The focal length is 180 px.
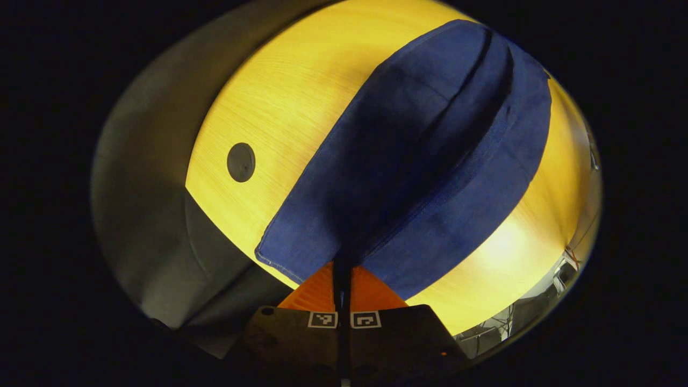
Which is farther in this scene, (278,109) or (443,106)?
(278,109)

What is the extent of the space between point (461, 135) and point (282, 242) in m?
0.229

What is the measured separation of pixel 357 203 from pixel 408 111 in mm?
107

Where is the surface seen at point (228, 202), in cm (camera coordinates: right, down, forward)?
(-16.1, 1.0, 20.0)

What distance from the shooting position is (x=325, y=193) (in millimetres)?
164

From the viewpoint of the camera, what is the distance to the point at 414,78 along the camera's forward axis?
11.3 centimetres

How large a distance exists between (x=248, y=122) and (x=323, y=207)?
0.147 metres

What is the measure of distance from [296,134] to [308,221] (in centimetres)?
10.4

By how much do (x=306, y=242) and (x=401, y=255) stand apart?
0.105 m

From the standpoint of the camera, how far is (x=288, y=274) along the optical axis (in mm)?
204

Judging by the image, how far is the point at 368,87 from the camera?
0.129 metres

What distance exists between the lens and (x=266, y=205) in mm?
185

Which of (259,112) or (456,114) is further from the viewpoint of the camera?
(259,112)

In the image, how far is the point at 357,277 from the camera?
117mm

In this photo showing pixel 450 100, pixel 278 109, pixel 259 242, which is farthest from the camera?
pixel 259 242

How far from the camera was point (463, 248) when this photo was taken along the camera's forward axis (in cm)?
14.4

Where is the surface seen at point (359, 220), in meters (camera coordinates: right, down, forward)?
(0.015, 0.027, 0.163)

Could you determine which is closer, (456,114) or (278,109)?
(456,114)

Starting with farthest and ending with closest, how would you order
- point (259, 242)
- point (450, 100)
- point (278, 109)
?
point (259, 242) > point (278, 109) > point (450, 100)

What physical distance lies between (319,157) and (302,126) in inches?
1.67

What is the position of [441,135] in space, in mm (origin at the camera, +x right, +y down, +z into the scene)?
(84, -60, 124)

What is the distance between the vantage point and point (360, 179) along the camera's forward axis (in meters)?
0.153

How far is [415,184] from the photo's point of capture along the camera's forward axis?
14.2cm
